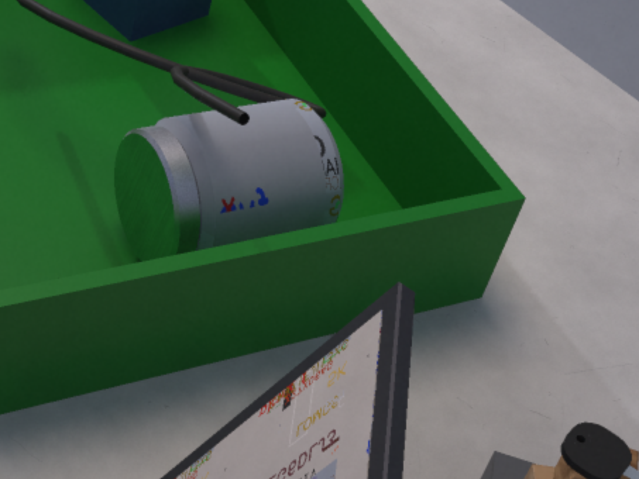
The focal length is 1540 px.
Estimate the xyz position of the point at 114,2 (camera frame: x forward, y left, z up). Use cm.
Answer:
(94.1, 12.4, 14.4)

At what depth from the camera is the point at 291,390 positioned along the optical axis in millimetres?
582

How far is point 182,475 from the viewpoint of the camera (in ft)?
2.049

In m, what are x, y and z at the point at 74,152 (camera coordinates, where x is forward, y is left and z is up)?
(0.857, 0.136, 0.048)

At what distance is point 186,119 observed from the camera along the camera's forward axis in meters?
0.780

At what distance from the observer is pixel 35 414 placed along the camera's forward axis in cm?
72.0

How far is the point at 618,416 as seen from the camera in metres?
0.813

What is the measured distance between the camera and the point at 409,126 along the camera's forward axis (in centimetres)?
86.9

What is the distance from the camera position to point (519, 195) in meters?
0.807

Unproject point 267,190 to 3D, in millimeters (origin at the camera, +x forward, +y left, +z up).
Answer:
(773, 26, 24)

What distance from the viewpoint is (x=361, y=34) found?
895 millimetres

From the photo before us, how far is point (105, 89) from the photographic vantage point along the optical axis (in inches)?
35.61
